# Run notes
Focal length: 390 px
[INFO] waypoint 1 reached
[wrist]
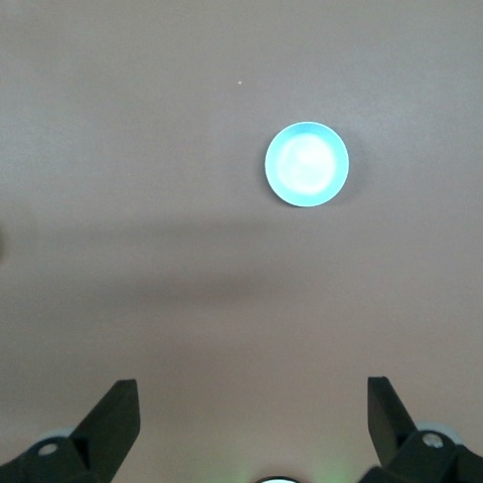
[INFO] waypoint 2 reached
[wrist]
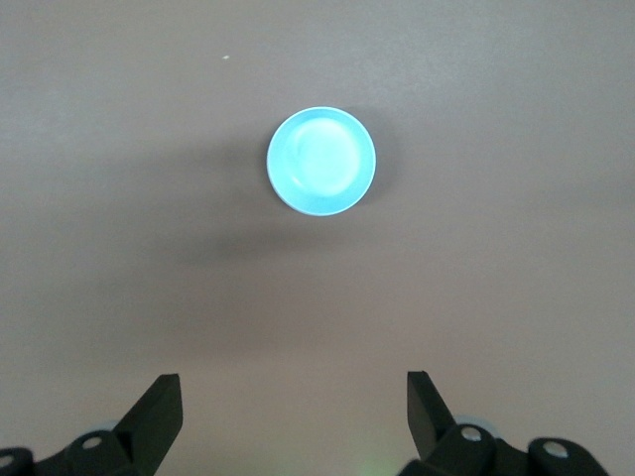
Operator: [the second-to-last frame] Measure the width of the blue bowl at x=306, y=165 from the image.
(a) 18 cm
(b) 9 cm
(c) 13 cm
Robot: c
